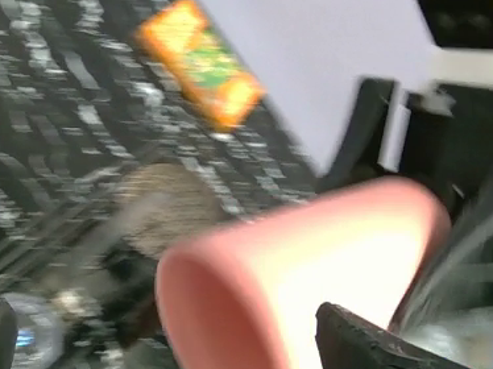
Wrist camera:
The salmon-pink cup at x=241, y=287 sideways from the fingers: how far, in millimeters?

27 millimetres right

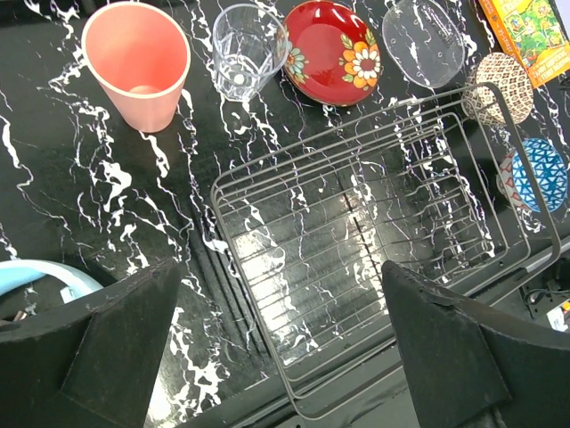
The red plate at x=333, y=60 sideways from the fingers: how far, in millimeters?

67 millimetres right

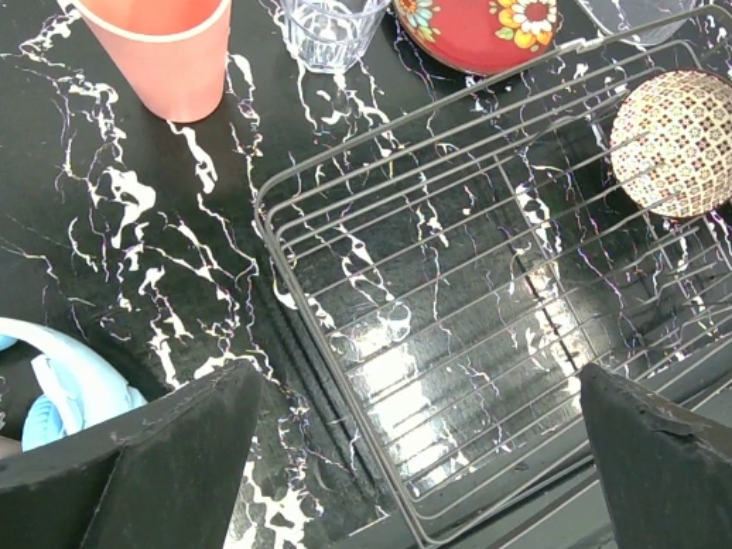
The rack at x=465, y=257 sideways from the fingers: how far, in millimeters?

31 millimetres right

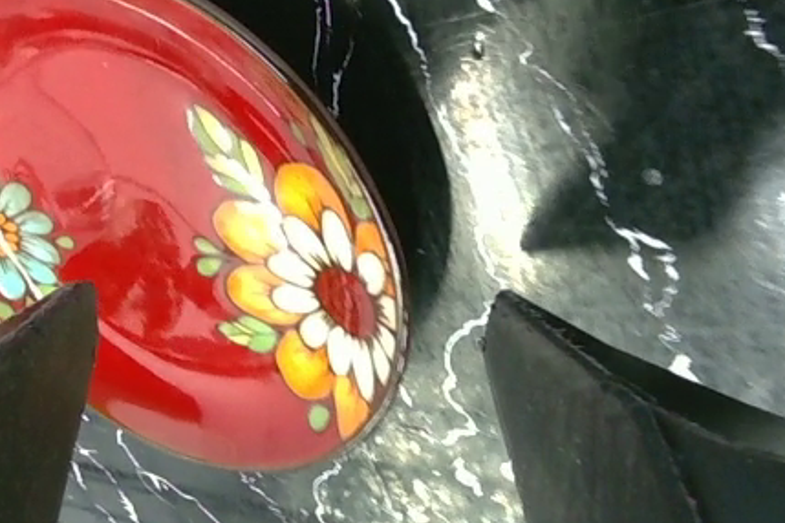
The plate at x=105, y=134 sideways from the fingers: how far, in millimeters?

47 millimetres left

